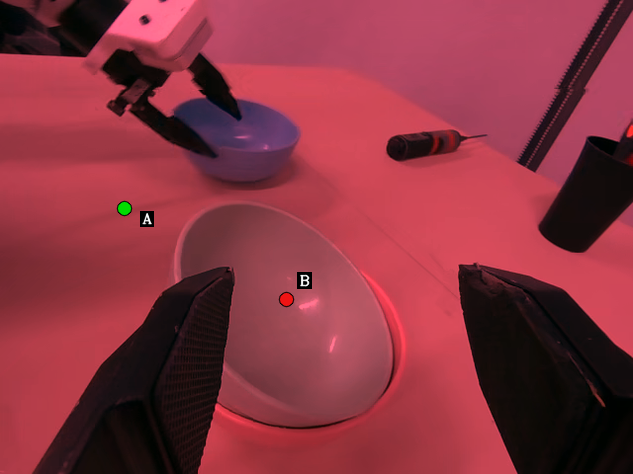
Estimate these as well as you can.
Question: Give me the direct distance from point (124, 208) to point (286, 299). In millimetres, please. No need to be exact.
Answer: Roughly 184 millimetres.

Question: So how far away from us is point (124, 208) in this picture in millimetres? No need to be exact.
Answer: Roughly 345 millimetres.

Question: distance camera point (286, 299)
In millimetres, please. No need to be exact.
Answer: Roughly 262 millimetres.

